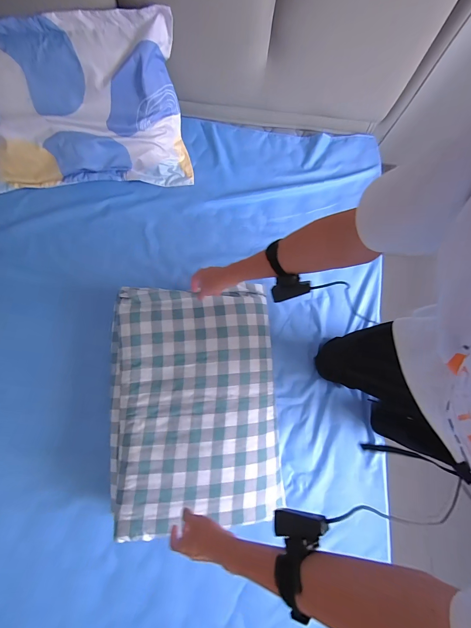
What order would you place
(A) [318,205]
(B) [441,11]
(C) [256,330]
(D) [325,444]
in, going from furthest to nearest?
(B) [441,11], (A) [318,205], (D) [325,444], (C) [256,330]

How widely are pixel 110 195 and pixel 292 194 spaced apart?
609 mm

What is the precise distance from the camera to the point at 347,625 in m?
0.302

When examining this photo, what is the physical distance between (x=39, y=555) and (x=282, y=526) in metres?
0.725

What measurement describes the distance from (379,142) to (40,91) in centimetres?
113.5

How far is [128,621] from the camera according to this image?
714mm

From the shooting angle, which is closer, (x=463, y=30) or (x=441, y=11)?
(x=463, y=30)

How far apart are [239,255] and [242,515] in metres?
0.701

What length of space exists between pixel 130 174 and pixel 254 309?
24.74 inches

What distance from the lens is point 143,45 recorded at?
0.720m

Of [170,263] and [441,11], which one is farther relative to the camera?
[441,11]

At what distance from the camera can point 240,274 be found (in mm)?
567

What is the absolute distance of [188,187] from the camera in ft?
3.089

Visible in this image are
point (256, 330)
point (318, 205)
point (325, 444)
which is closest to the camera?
point (256, 330)

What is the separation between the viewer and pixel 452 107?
104.4cm

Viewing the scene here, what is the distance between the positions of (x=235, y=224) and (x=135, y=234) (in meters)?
0.323

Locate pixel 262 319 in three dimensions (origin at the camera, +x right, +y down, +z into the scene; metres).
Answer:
(0.071, 0.013, 0.776)

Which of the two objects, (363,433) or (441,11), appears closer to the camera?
(363,433)

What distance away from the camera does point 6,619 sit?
0.678 meters

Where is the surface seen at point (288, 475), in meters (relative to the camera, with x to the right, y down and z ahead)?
(0.147, 0.452, 0.812)

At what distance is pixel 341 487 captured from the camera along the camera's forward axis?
82.1 centimetres

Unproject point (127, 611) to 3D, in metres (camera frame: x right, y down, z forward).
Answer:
(-0.274, 0.748, 0.718)

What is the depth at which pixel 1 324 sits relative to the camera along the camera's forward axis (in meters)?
0.855
